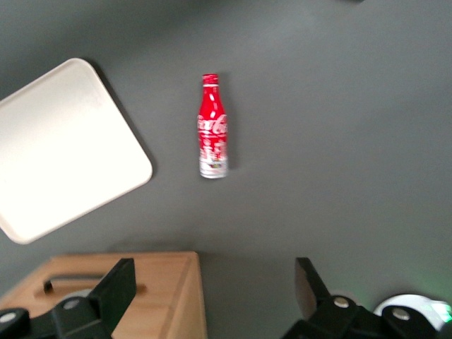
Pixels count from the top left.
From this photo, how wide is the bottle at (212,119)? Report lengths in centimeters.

I'd estimate 5.3 centimeters.

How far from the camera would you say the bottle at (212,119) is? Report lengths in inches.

Somewhere near 19.1 inches.

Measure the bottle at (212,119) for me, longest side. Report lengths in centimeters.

Around 18.9 centimeters, longest side.

